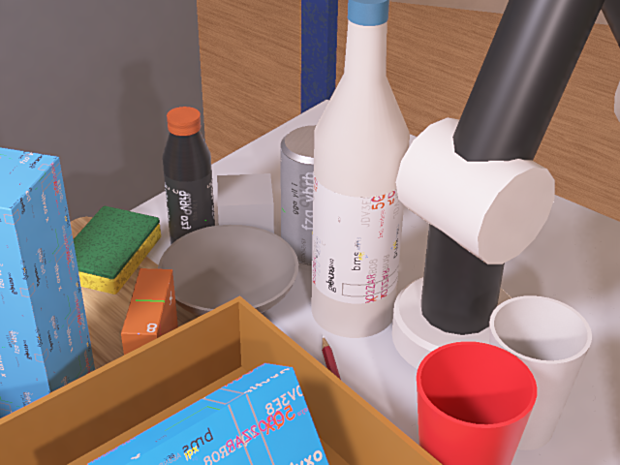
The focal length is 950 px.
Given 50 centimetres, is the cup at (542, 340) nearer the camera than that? nope
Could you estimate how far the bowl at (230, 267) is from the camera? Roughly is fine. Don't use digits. ninety-one centimetres
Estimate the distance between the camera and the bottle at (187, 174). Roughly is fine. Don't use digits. eighty-eight centimetres
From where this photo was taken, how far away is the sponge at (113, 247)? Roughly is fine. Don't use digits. ninety centimetres
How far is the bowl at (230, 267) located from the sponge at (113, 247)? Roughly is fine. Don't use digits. eleven centimetres
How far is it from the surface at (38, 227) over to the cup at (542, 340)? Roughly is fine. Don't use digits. thirty-nine centimetres
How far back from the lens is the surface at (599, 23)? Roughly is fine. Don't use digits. three hundred forty centimetres
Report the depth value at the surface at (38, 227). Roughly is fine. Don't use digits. sixty-six centimetres
